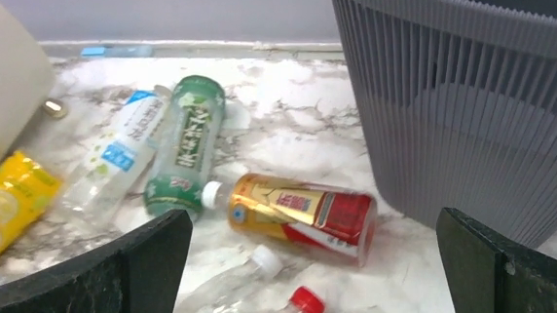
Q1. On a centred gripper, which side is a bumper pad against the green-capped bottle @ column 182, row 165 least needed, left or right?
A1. right

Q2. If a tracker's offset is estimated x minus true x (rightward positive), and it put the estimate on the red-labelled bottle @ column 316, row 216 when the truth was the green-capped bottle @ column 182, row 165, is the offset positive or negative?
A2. positive

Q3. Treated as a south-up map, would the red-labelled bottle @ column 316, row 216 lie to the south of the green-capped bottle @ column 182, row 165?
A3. no

